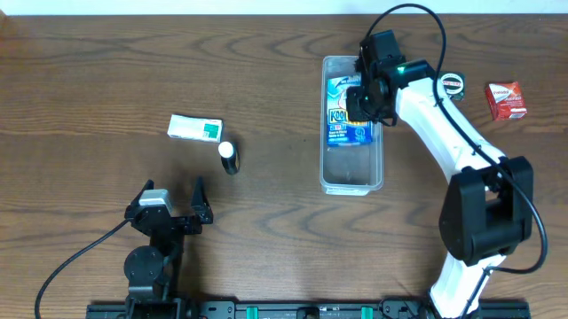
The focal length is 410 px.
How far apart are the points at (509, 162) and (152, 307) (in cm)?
55.0
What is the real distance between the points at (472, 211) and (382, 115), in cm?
35.8
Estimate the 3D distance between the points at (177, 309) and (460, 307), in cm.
44.2
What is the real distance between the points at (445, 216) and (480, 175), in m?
0.073
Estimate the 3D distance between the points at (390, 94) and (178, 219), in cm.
40.5
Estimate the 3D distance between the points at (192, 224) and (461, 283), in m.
0.430
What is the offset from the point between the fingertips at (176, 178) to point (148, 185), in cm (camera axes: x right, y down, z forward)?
-4.7, 1.2, -1.3
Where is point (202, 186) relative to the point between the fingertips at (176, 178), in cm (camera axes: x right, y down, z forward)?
5.2, 1.4, -0.9
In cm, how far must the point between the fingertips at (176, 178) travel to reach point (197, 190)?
6.4
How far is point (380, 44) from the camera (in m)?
0.676
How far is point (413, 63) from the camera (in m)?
0.630
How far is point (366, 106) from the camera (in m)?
0.765
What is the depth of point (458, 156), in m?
0.498
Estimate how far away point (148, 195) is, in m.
0.758
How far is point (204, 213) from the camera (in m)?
0.708
